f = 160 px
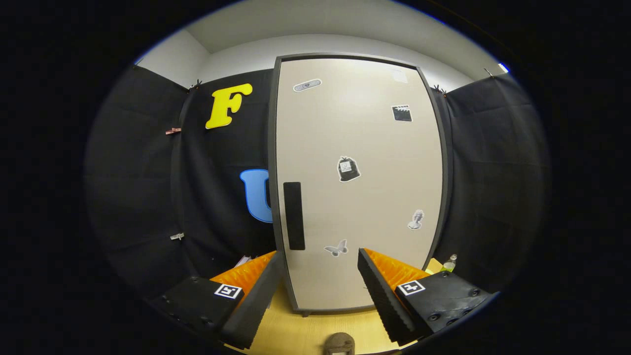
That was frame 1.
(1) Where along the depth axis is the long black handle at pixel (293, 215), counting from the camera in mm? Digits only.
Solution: 300
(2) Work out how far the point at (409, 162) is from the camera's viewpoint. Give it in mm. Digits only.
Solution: 277
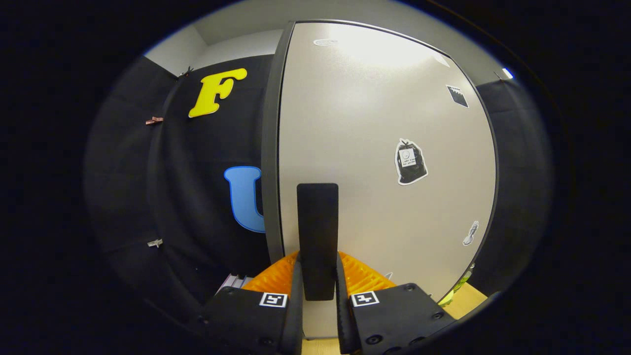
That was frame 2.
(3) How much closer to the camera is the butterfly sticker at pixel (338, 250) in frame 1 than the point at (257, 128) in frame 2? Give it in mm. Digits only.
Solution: 250
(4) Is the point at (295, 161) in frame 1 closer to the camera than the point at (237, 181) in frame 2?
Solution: yes
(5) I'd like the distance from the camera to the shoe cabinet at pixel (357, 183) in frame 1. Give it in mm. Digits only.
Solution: 287
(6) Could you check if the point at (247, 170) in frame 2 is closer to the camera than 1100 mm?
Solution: yes
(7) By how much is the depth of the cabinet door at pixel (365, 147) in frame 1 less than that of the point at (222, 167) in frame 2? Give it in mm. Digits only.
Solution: 266
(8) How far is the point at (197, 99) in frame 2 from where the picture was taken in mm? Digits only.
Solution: 483
